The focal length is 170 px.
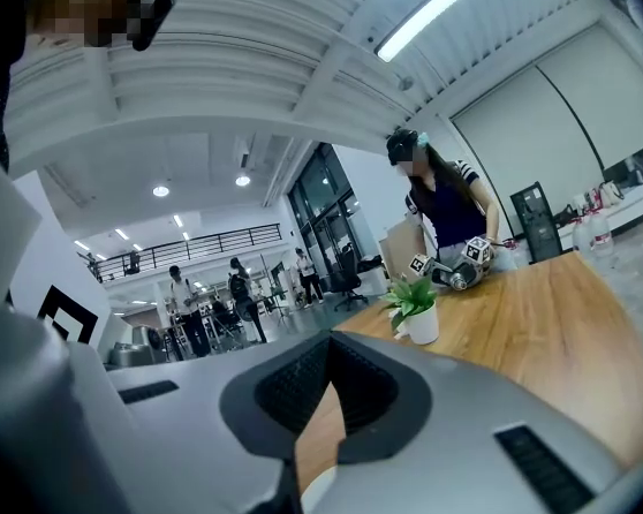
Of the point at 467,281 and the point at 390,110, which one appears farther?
the point at 390,110

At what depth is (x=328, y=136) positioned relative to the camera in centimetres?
201.0

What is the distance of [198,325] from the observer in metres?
2.970

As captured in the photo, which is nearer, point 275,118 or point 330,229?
point 275,118

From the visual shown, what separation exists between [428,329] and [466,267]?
14.91 inches

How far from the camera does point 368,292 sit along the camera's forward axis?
3.466 metres

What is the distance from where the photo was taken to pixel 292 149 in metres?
4.737

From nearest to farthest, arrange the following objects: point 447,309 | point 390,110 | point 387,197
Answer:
point 447,309, point 390,110, point 387,197

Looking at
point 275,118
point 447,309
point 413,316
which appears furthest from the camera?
point 275,118

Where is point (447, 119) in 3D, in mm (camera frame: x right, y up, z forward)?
(1901, 2097, 1838)

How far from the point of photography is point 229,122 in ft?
4.484

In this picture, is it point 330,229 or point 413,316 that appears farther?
point 330,229

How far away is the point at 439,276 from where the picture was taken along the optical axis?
2.322 feet

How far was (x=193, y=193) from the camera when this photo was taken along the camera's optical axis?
5228 mm

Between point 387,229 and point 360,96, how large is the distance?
7.805ft

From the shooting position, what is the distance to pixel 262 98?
1.420 meters

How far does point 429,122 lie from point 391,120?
2.084 feet

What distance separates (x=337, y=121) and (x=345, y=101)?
0.310 meters

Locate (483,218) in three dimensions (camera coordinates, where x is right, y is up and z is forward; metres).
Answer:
(0.767, 0.178, 0.630)

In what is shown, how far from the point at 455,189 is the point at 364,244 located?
3687mm

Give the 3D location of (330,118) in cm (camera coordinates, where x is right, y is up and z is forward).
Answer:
(9.4, 185.2, 195.1)

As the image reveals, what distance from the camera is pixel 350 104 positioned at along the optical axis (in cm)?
178.3

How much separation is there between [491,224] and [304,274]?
16.355 ft
